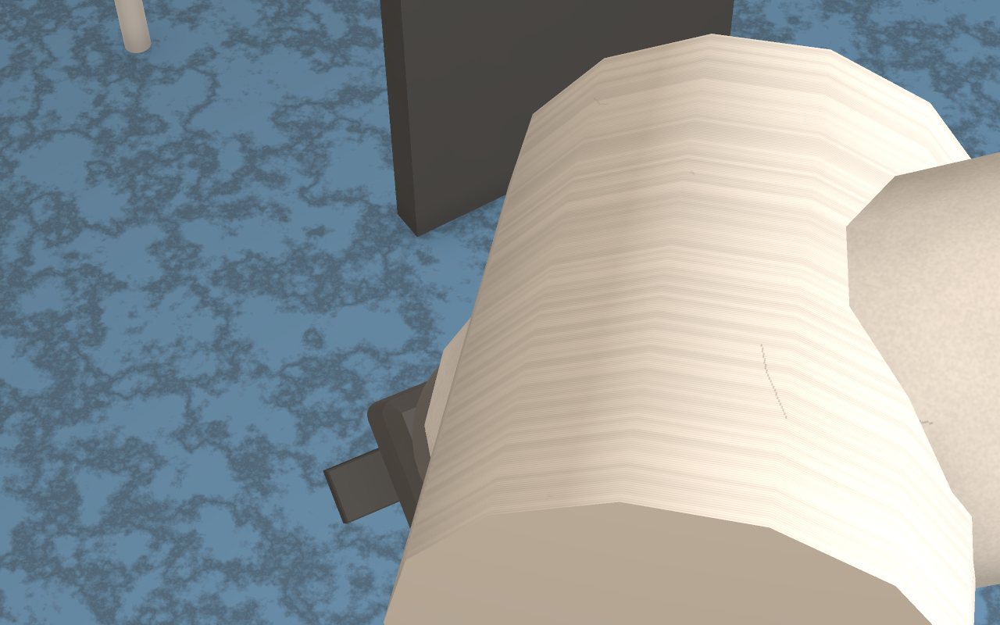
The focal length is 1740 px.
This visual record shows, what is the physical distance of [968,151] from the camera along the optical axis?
1748mm

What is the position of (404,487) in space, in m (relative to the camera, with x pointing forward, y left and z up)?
(0.477, 0.026, -0.048)

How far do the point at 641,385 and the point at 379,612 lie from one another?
1154 millimetres

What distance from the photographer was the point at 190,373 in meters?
1.575

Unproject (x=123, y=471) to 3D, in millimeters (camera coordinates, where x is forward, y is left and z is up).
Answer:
(1506, 326, -137)

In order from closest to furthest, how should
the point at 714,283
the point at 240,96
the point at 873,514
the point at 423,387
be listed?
the point at 873,514, the point at 714,283, the point at 423,387, the point at 240,96

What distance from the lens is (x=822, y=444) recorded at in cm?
28.5

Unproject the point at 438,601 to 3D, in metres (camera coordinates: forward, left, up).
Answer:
(0.308, 0.011, -0.051)

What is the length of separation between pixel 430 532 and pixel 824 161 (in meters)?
0.101

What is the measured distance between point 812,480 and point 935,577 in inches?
1.13

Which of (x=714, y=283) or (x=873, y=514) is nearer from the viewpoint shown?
(x=873, y=514)

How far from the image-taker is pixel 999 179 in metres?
0.315

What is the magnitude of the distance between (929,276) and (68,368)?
1360 millimetres

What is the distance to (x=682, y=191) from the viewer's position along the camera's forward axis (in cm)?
31.7

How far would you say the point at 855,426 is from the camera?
29.0 cm

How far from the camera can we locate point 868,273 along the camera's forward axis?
308 mm

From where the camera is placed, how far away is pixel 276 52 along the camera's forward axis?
1.856 m

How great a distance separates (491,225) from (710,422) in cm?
141.0

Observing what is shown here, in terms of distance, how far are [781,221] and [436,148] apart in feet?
4.276

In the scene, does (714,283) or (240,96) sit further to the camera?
(240,96)

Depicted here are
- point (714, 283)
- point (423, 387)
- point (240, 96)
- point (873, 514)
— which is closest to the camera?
point (873, 514)

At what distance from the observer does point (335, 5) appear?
1906mm

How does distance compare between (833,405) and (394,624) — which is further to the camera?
(394,624)
